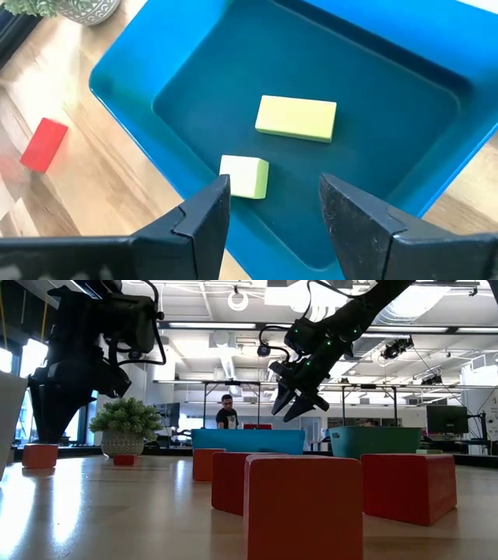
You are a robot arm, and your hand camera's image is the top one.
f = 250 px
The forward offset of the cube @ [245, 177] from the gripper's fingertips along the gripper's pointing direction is 7.2 cm.
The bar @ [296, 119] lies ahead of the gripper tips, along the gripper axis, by 9.7 cm.
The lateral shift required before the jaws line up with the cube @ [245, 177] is 1.6 cm to the left.
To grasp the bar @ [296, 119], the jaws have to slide right.
